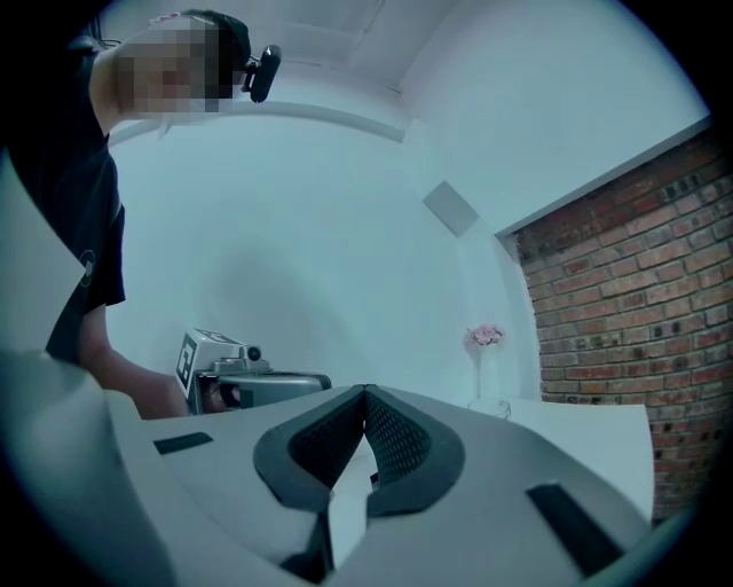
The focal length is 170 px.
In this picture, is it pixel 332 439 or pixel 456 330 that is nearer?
pixel 332 439

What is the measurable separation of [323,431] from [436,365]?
53.1cm

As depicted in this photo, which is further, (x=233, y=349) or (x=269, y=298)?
(x=269, y=298)

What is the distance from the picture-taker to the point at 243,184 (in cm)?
41.6

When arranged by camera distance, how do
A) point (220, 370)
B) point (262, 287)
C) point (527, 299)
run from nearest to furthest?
point (220, 370) → point (262, 287) → point (527, 299)

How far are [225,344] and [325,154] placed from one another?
28.53 inches

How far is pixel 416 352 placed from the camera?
0.49 metres

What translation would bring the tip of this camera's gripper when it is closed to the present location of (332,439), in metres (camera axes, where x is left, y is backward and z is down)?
(0.011, 0.035, 0.021)

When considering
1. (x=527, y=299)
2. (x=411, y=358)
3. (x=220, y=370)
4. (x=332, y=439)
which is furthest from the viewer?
(x=527, y=299)

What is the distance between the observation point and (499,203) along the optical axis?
1.758 ft

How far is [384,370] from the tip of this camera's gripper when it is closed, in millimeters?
370

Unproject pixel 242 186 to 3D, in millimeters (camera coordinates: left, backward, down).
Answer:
(388, -414, -333)

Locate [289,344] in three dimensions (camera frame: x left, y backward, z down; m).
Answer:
(0.181, -0.371, 0.118)

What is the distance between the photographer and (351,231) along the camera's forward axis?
510 millimetres

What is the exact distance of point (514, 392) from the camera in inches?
18.19

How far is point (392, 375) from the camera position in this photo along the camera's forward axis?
443 millimetres

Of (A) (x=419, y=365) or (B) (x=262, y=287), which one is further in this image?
(A) (x=419, y=365)

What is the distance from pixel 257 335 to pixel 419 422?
1.311ft

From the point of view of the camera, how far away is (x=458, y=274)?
648mm

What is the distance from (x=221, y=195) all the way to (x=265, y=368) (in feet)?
1.76

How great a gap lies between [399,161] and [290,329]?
0.86m

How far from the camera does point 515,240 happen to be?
598 mm

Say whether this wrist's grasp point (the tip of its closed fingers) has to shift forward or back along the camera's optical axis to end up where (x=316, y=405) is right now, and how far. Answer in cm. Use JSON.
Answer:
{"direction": "back", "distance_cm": 2.9}

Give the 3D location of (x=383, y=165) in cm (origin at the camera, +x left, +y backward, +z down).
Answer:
(-6.8, -65.3, -56.1)

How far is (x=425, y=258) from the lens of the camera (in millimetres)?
598

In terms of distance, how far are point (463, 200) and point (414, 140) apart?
453mm

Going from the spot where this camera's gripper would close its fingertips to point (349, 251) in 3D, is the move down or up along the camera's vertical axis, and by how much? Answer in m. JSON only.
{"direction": "up", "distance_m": 0.176}
